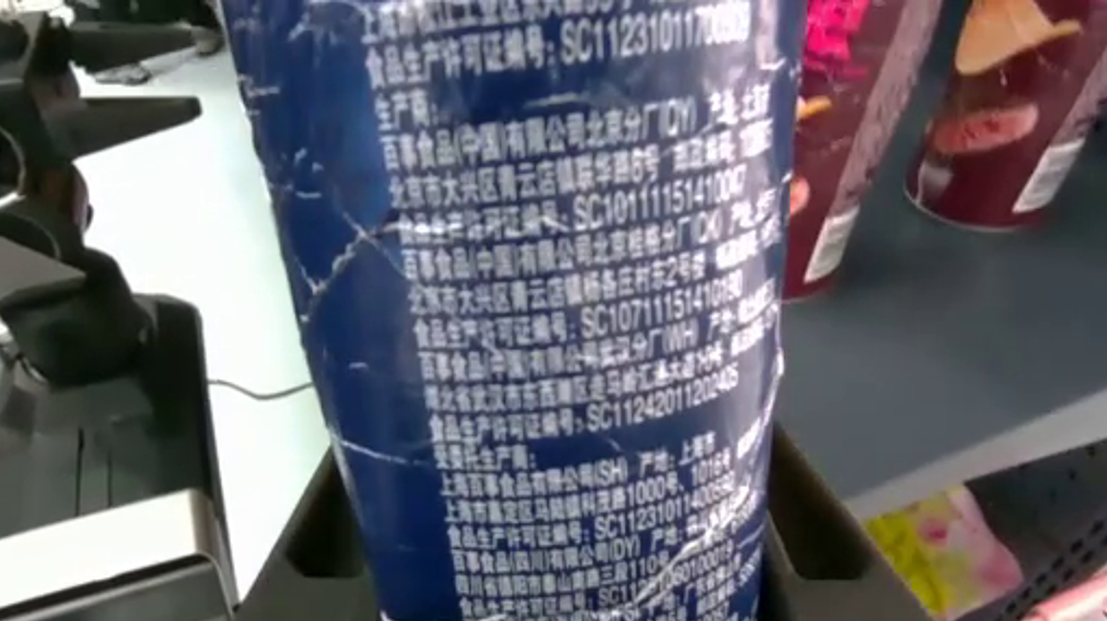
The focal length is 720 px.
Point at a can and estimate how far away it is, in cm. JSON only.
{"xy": [1051, 53], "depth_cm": 28.2}
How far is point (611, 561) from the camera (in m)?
0.07
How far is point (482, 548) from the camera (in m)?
0.07
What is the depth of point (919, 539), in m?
0.51
